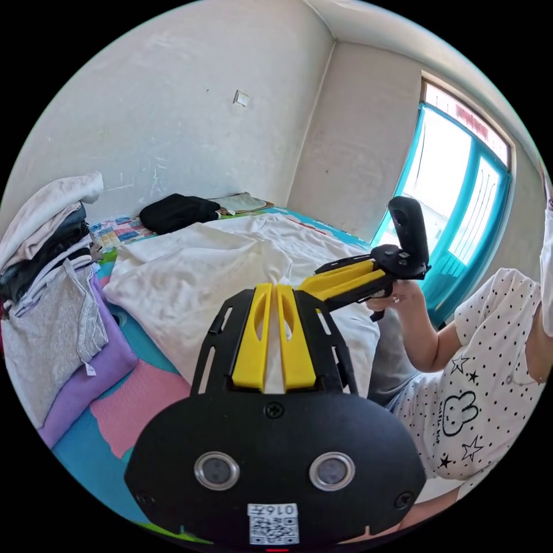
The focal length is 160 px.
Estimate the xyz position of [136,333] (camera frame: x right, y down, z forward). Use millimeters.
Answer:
(-237, 88, 203)

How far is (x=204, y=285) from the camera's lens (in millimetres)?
281

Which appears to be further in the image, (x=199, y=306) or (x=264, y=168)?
(x=264, y=168)

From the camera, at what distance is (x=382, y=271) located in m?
0.160

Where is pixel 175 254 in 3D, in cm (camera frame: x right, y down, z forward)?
(-20.4, -5.2, 28.6)

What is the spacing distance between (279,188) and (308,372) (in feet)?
5.980

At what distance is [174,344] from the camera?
0.601 ft

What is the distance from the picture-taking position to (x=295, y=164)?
1.556m

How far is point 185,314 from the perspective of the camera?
0.229 metres

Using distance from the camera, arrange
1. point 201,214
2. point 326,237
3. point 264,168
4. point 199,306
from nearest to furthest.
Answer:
point 199,306
point 201,214
point 326,237
point 264,168

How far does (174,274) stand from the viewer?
0.265m

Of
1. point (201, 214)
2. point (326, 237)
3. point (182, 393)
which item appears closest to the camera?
point (182, 393)

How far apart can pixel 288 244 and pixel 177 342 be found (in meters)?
0.467

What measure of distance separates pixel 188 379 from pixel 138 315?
0.133 metres

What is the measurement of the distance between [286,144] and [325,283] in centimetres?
169.8

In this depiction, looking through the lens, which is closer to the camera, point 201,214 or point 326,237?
point 201,214

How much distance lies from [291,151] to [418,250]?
5.824 ft

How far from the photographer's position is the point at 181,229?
1.536 ft

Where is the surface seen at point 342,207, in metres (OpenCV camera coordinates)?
(0.717, -0.808, 1.607)

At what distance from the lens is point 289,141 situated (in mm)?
1235

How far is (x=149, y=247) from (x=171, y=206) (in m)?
0.329

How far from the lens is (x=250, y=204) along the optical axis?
959 millimetres
